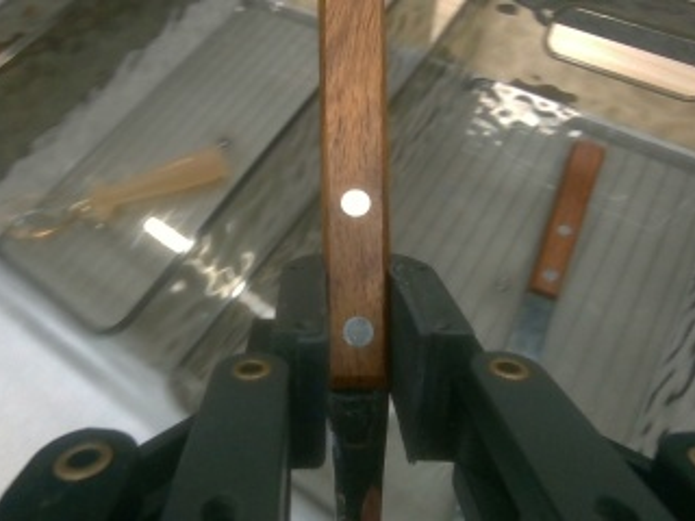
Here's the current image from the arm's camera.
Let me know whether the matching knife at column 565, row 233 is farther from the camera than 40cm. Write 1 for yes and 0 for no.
0

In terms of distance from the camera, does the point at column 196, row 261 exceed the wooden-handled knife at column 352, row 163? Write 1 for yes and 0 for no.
1

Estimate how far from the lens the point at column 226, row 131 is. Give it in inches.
About 11.4in.

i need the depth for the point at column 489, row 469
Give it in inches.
About 2.5in.

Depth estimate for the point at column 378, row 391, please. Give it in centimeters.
About 8.8cm.

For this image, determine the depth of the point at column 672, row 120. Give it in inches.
About 10.4in.

